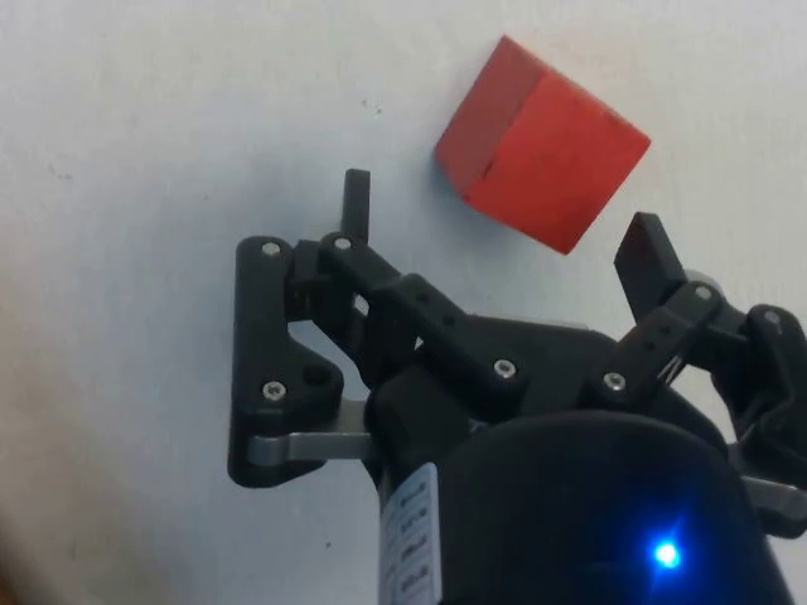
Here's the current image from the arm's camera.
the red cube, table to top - 5.7 cm
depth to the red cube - 24.8 cm
